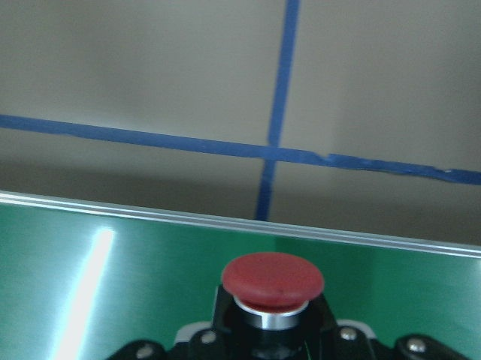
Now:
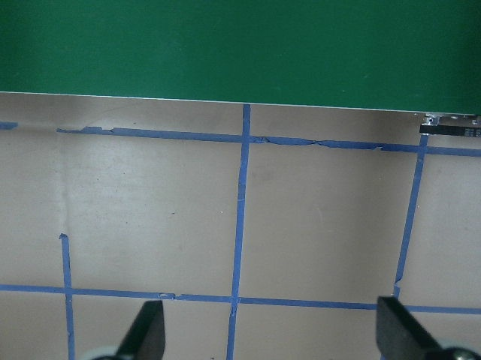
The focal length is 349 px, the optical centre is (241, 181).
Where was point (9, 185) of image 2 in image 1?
out of view
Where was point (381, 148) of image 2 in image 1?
out of view
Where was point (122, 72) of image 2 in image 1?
out of view
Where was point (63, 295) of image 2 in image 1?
out of view
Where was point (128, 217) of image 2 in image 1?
out of view
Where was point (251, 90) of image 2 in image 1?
out of view
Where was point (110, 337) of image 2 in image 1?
out of view
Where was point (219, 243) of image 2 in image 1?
out of view
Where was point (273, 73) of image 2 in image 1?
out of view
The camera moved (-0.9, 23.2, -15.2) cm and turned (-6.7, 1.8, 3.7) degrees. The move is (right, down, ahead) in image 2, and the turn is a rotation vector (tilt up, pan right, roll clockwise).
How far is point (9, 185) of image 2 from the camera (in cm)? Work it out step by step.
In image 1: out of view, so can't triangulate
Estimated depth ≈ 47.6 cm
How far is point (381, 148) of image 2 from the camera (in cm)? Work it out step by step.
In image 1: out of view, so can't triangulate
Estimated depth ≈ 46.7 cm
